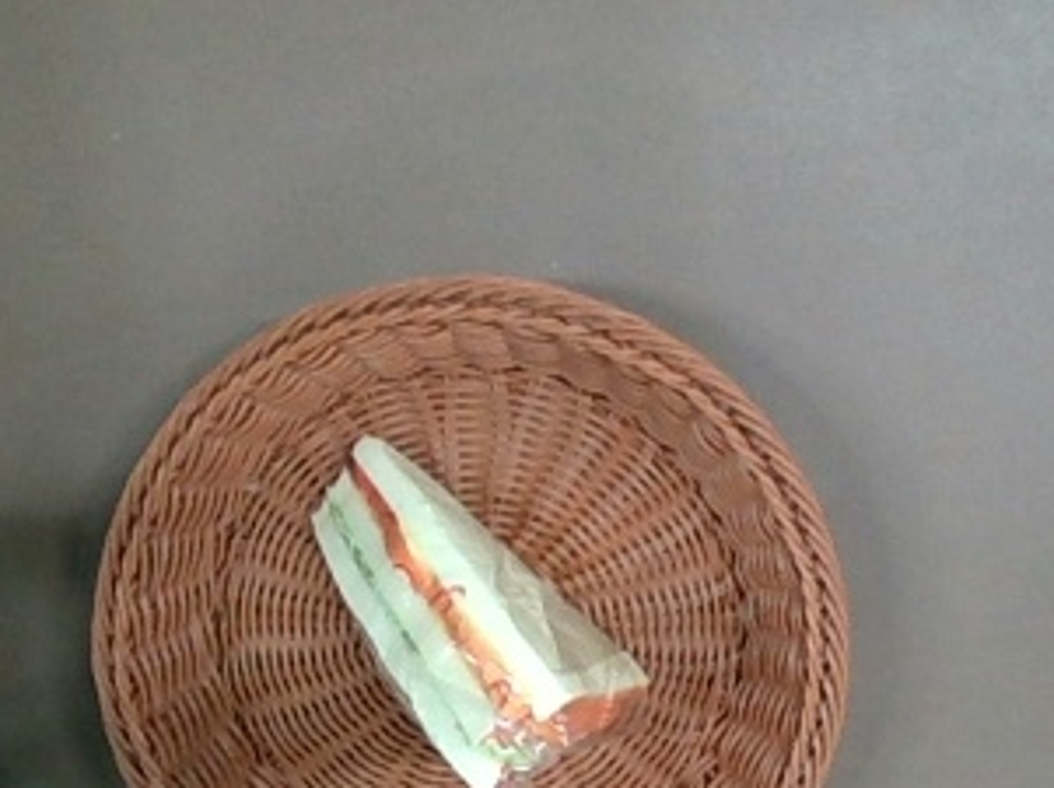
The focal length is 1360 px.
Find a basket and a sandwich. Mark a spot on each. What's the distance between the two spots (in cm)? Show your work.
Basket: pixel (190, 698), depth: about 55.7 cm
Sandwich: pixel (477, 611), depth: about 47.8 cm
Gap in the image plane: about 13.1 cm
Depth gap = 55.7 - 47.8 = 7.9 cm
Straight-line distance = sqrt(gap in the image plane^2 + depth gap^2) = sqrt(13.1^2 + 7.9^2) = 15.3 cm
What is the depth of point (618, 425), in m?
0.550
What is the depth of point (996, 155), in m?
0.543
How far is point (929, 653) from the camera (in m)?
0.583
